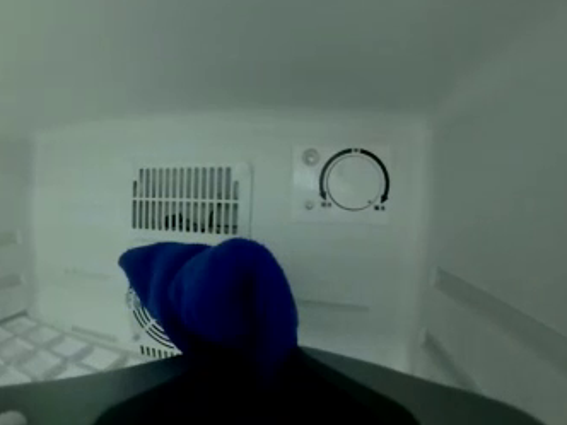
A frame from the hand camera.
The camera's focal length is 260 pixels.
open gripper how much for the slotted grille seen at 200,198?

~0.048 meters.

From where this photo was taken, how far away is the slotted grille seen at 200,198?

~0.178 meters.

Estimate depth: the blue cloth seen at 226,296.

~0.089 meters.

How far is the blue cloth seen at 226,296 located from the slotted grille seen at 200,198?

~0.104 meters.

